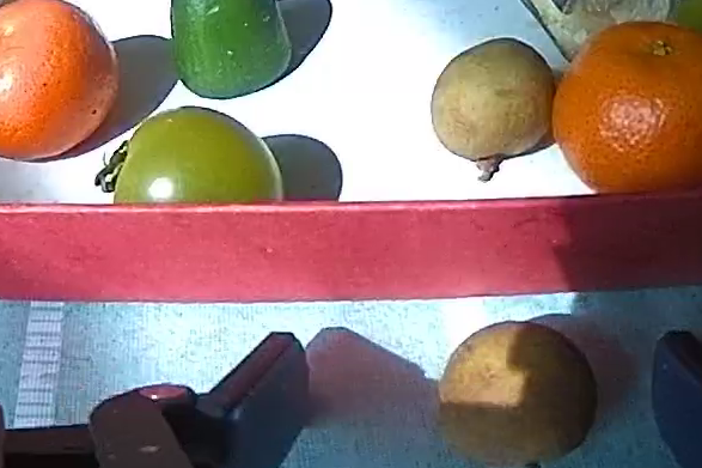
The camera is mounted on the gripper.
If the cut green fruit located at (230, 31) and the yellowish fruit located at (516, 388) swapped places, would the cut green fruit located at (230, 31) look smaller to the camera afterward?
No.
Trading the positions of the yellowish fruit located at (516, 388) and the cut green fruit located at (230, 31), which of them, the yellowish fruit located at (516, 388) or the cut green fruit located at (230, 31), moves to the left?
The yellowish fruit.
To keep the cut green fruit located at (230, 31) from colliding with the yellowish fruit located at (516, 388), which sideways direction in the image should it not be moved, right or left?
Right.
Which statement about distance from the camera is true: the cut green fruit located at (230, 31) is nearer or the yellowish fruit located at (516, 388) is nearer?
The yellowish fruit is nearer.
